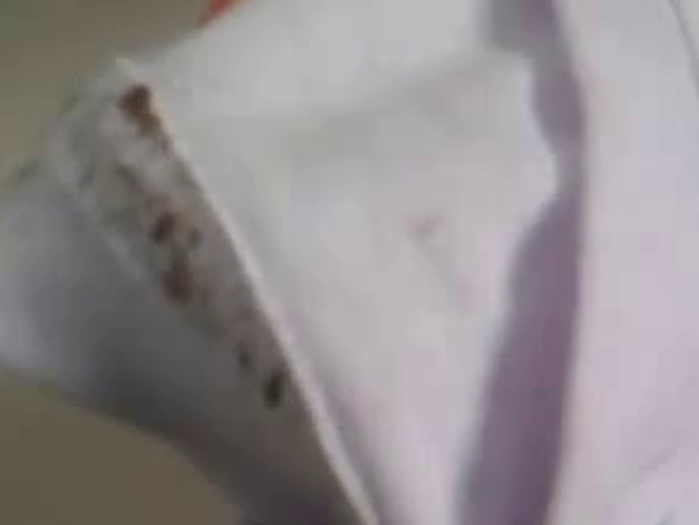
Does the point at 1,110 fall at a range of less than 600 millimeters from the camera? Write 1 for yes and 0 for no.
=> 1
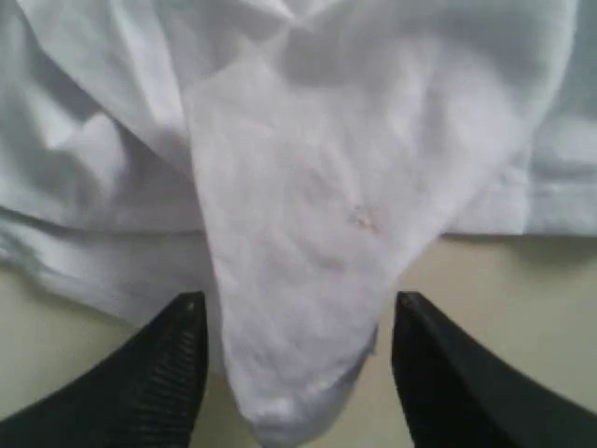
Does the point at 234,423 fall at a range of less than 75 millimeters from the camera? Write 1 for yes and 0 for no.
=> 0
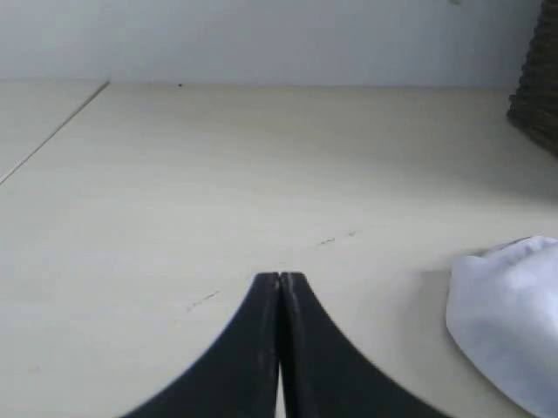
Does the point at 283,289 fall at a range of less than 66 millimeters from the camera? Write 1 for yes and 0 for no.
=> 0
